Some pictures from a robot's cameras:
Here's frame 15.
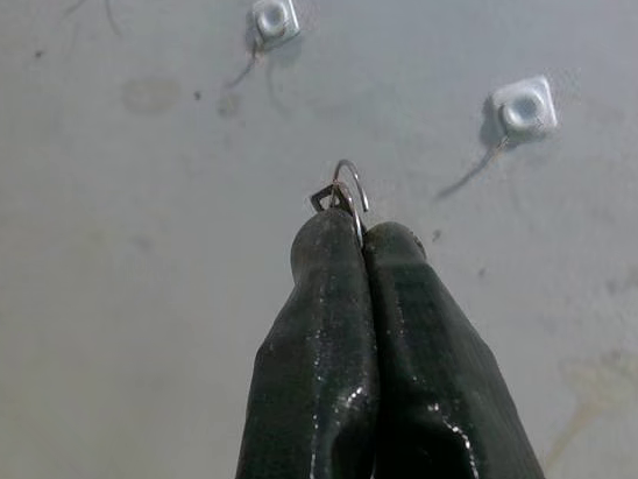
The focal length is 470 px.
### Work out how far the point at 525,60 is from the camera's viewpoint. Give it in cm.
37cm

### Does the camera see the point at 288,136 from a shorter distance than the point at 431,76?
no

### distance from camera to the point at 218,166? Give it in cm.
50cm

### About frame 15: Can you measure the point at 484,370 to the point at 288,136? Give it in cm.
42cm

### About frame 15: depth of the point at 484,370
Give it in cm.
6cm

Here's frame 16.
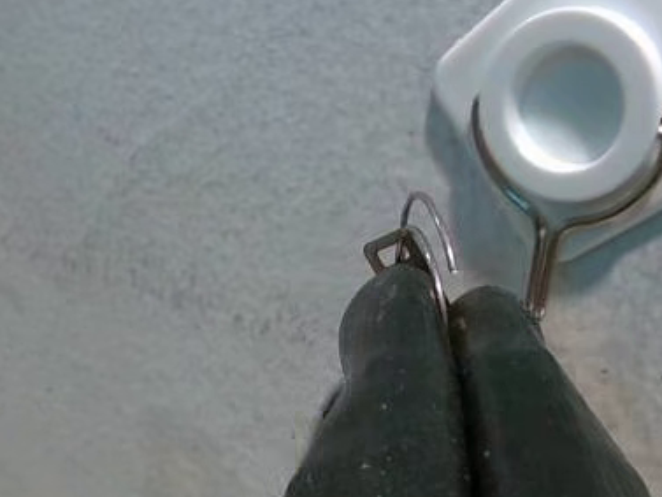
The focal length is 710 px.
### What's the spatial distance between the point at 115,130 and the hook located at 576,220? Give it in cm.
12cm

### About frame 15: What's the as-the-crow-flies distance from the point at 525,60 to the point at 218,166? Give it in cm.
31cm

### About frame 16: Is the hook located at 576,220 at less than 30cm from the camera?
yes

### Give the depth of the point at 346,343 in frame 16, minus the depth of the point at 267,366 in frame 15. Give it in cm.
3cm

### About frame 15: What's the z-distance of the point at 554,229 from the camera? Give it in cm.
38cm

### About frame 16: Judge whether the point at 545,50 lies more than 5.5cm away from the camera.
yes

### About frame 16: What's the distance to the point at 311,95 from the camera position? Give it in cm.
14cm

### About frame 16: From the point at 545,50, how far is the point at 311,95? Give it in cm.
5cm

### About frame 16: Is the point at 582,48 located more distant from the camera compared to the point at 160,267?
no

